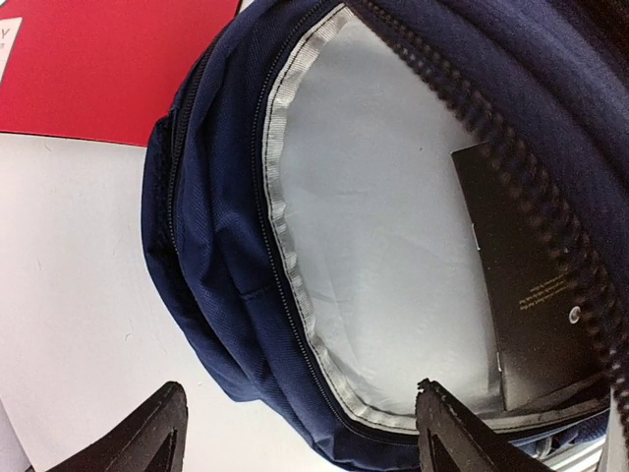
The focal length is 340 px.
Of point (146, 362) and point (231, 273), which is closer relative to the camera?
point (231, 273)

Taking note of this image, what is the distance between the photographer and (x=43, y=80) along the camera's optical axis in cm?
16.7

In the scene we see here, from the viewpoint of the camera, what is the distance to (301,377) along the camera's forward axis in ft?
0.538

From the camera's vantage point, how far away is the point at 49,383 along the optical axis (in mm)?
198

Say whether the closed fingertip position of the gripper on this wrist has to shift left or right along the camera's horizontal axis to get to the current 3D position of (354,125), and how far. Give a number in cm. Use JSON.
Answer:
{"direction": "right", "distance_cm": 2.7}

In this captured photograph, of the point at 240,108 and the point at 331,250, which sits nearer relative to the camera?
the point at 240,108

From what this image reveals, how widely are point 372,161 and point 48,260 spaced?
0.231 meters

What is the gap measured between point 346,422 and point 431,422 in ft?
0.323

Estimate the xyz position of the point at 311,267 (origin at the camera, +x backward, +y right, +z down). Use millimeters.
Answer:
(-190, 3, 22)

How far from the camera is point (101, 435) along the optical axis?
0.662ft

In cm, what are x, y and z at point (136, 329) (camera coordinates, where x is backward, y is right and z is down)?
(-19.5, -11.2, 6.6)

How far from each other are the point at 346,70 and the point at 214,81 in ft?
0.254

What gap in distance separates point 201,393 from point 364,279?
0.433ft

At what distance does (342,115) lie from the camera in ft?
0.607

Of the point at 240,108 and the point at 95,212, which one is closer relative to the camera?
the point at 240,108

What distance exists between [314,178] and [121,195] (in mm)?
121

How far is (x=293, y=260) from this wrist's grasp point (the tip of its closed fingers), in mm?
99

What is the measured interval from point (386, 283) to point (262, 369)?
0.282ft

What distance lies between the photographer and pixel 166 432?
7.5cm

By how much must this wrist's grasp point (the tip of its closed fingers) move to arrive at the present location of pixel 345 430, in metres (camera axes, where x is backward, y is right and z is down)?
(-0.068, 0.021, 0.059)

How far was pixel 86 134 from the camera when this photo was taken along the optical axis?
177 mm

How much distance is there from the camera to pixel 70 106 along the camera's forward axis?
0.173 meters

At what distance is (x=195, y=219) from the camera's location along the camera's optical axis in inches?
6.24

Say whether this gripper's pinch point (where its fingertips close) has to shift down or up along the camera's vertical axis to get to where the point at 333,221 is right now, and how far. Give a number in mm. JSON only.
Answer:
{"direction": "up", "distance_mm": 56}

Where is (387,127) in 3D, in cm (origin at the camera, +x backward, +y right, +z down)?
(-18.6, 4.8, -6.0)
